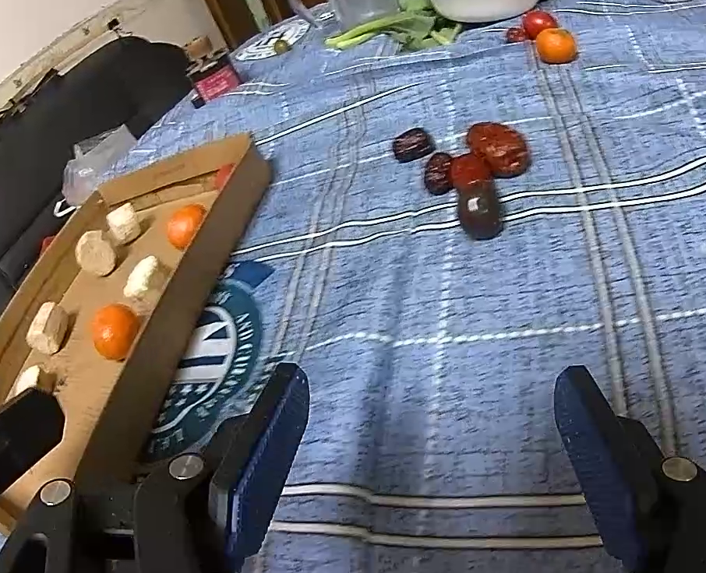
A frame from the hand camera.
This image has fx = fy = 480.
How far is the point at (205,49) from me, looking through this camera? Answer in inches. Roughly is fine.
20
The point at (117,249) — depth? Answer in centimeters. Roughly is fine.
37
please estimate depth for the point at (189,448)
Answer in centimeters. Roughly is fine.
21
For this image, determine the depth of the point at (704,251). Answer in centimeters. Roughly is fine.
16
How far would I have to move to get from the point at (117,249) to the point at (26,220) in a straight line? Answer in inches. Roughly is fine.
35
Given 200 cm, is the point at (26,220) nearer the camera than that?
yes
